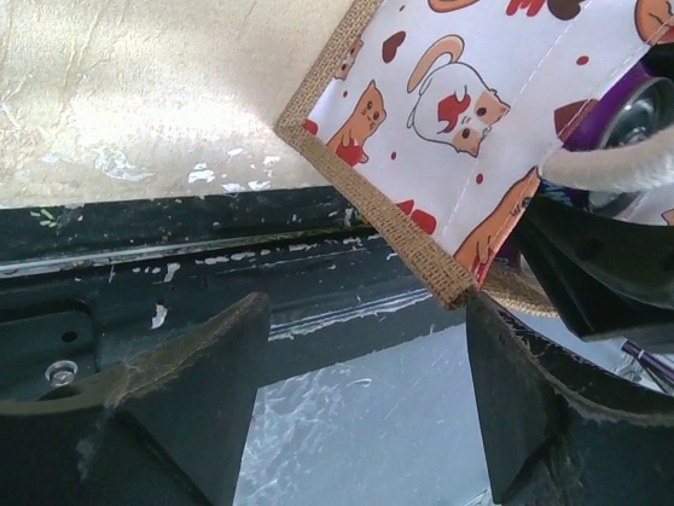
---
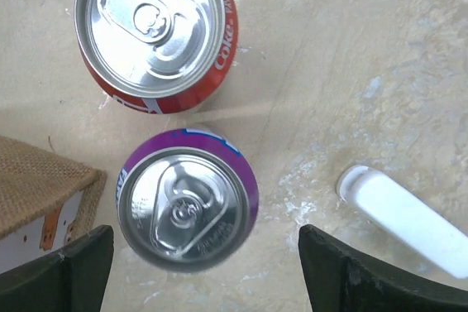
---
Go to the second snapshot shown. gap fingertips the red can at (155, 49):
79 mm.
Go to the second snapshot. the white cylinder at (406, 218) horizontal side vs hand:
Right.
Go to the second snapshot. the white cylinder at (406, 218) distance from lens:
210 mm.
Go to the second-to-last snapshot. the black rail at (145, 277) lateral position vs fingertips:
Left by 119 mm.
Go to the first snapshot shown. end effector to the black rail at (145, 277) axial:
60 mm.
